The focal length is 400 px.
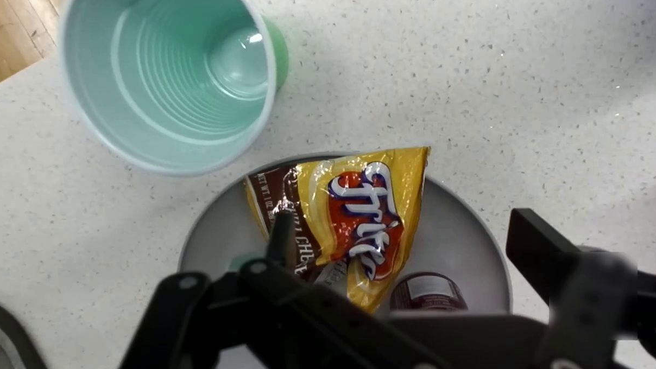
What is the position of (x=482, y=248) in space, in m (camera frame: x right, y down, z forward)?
(0.114, 0.047, 0.294)

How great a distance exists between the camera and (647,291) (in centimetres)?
10.7

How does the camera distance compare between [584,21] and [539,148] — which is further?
[539,148]

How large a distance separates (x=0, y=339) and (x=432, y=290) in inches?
14.65

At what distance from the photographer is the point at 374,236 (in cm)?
24.5

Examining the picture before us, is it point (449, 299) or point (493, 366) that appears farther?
point (449, 299)

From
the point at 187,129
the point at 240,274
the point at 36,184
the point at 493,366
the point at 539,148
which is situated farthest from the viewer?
the point at 36,184

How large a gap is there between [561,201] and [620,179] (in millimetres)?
40

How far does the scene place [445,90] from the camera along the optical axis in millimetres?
267

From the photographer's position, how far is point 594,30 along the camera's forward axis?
0.808 ft

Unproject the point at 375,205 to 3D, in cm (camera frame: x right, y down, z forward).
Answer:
(3.2, 1.4, 26.4)

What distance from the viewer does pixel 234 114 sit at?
24.6 cm

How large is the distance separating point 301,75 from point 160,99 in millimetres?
97

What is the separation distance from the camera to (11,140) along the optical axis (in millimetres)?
312

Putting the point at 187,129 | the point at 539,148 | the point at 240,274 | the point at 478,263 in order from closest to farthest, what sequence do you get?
the point at 240,274, the point at 187,129, the point at 539,148, the point at 478,263

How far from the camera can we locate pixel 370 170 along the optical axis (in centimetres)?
26.5

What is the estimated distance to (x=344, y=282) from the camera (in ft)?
1.047

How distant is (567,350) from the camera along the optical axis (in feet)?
0.237

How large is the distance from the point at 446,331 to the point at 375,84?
0.684ft

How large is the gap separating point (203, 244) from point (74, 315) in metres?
0.163

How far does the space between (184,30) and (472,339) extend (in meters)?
0.227

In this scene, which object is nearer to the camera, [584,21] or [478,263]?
[584,21]

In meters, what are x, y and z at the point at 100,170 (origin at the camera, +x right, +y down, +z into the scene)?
(-0.180, -0.011, 0.313)
